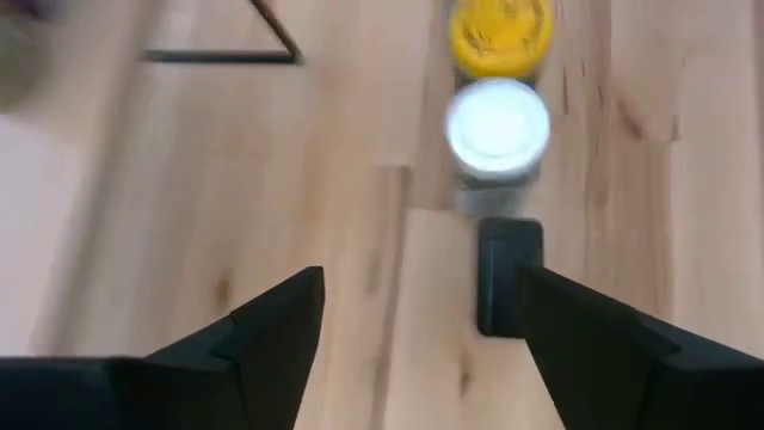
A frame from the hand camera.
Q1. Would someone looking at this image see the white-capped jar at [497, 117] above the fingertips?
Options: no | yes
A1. yes

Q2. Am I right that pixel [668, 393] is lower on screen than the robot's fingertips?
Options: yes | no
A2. yes

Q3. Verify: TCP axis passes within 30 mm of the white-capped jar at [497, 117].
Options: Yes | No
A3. No

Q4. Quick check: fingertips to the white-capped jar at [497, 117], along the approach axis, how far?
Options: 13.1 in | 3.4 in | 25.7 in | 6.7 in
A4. 3.4 in

